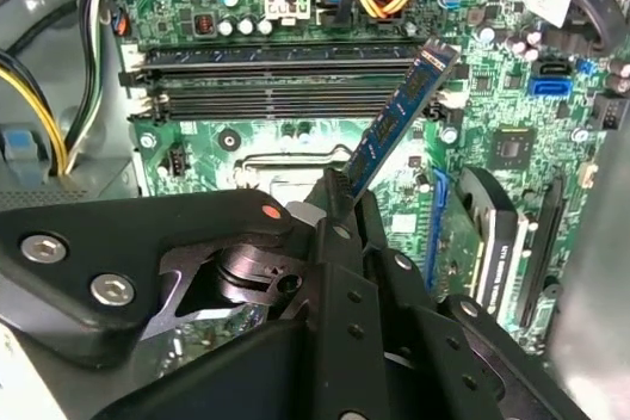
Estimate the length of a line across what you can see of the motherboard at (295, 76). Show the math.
Real size ≈ 26.1 cm
Endpoints: (112, 0), (587, 197)
Size in the image = √((587 - 112)² + (197 - 0)²) = 514 px
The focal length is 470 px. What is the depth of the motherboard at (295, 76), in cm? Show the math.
Distance from the camera = focal length · real size / size in the image = 470 · 26.1 / 514 = 23.9 cm
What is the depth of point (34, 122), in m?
0.258
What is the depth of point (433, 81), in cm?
14.6
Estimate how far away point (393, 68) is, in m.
0.222
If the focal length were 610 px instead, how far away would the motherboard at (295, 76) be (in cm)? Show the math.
Distance from the camera = focal length · real size / size in the image = 610 · 26.1 / 514 = 31.0 cm
